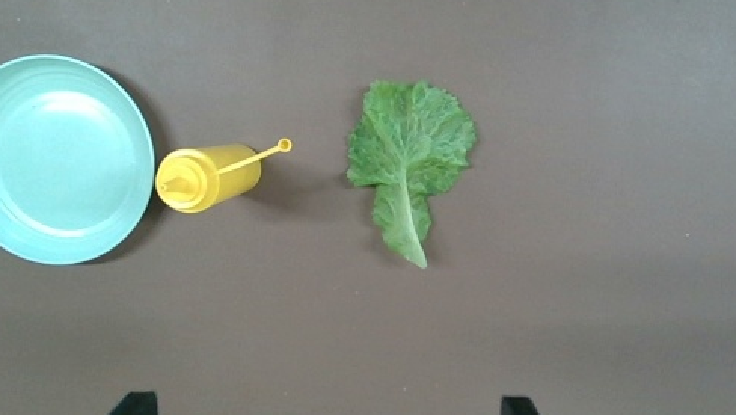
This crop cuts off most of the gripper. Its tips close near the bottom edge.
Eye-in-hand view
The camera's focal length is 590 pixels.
**remaining fingertip advance to the leaf @ <415, 135>, in inches? Reply in plain English.**
Along the gripper's pointing direction, the leaf @ <415, 135> lies ahead of the fingertips by 15.2 inches.

**Tell me how to nudge the arm so it's aiming right at the yellow squeeze bottle @ <199, 178>. Report lengths in inches. Reply in plain English.**
Centering the claw on the yellow squeeze bottle @ <199, 178> means moving it 4.4 inches to the left and 1.7 inches up.

**Teleop check: in the wrist view, should I jog up or down to line up with the leaf @ <415, 135>, and how far, in inches? Reply in plain English.**
In the end effector frame, the vertical misalignment between the approach axis and the leaf @ <415, 135> is 2.9 inches up.

**State the lateral offset of the leaf @ <415, 135> with respect to the gripper tips. Report lengths in inches. Reply in plain English.**
The side offset from the fingertips to the leaf @ <415, 135> works out to 2.1 inches to the right.

**Is the yellow squeeze bottle @ <199, 178> beyond where the jaws end up after a 14 inches advance along their pointing direction? Yes or no?**
No.

